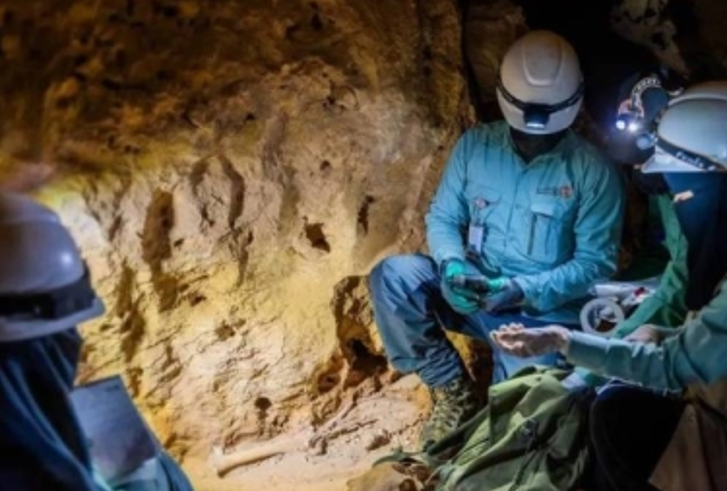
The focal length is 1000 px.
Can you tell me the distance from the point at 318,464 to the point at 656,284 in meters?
2.13

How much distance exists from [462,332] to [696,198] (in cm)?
194

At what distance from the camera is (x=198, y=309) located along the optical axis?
18.4ft

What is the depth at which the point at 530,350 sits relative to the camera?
4410 millimetres

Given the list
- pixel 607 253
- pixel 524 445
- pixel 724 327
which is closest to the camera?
pixel 724 327

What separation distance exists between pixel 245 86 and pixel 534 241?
1.85m

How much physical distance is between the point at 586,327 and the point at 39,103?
2896 millimetres

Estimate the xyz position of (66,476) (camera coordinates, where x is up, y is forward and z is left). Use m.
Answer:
(-0.61, 2.60, 0.78)

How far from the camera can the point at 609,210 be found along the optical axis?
5.61m

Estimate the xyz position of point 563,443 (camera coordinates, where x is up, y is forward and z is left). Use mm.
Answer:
(-898, 4693, -904)

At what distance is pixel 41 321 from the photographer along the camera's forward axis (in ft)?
8.71

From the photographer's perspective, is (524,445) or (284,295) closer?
(524,445)

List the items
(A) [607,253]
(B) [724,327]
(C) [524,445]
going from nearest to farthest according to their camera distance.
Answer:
(B) [724,327] → (C) [524,445] → (A) [607,253]

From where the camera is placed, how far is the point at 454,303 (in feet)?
18.3

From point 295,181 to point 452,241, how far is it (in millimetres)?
965

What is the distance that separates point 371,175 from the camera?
19.0 feet

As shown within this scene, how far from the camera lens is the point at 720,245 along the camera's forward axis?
414 cm

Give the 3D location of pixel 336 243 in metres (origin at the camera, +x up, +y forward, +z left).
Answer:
(0.01, 5.91, 0.16)

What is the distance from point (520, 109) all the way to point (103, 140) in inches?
90.5

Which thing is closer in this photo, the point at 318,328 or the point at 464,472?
the point at 464,472

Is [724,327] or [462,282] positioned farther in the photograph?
[462,282]

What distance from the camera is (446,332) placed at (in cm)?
627

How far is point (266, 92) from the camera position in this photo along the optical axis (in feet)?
17.1
